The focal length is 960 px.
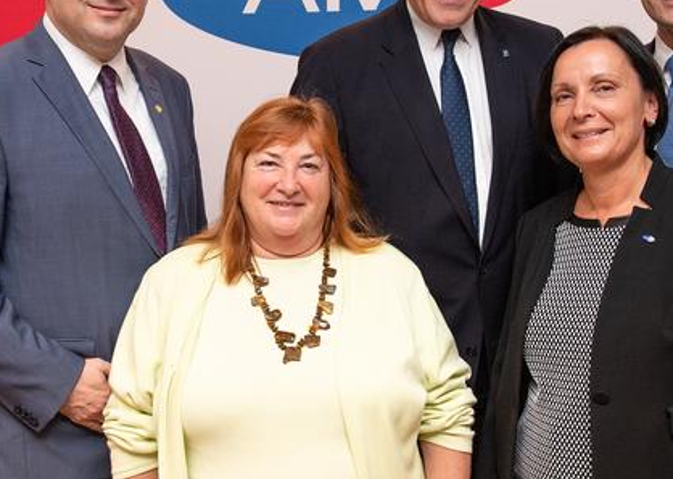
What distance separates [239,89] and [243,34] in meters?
0.20

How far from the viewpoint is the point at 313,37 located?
11.4ft

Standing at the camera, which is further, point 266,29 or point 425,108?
point 266,29

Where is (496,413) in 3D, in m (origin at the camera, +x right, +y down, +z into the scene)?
(0.33, 0.35, 1.96)

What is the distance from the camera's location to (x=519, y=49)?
232 cm

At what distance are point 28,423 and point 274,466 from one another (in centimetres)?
60

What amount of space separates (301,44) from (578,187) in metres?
1.74

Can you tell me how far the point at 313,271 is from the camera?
1.97 meters

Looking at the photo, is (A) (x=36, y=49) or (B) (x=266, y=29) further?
(B) (x=266, y=29)

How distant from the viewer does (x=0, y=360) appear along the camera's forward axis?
2022 mm

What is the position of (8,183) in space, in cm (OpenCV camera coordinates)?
(-69, -12, 206)

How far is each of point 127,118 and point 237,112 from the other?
4.36ft

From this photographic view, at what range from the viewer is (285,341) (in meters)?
1.85

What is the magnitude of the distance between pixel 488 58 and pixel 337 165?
0.54m

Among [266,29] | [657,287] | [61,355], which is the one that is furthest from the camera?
[266,29]

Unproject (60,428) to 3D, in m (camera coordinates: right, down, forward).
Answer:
(-0.59, 0.40, 2.12)

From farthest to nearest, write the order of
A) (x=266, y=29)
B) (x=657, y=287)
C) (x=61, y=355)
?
(x=266, y=29)
(x=61, y=355)
(x=657, y=287)

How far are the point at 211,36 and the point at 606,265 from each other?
216cm

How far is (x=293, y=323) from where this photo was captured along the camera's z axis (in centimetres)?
188

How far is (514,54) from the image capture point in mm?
2306

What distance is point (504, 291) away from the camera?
7.26 ft

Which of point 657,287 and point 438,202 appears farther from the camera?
point 438,202

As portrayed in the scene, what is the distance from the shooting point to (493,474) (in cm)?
199
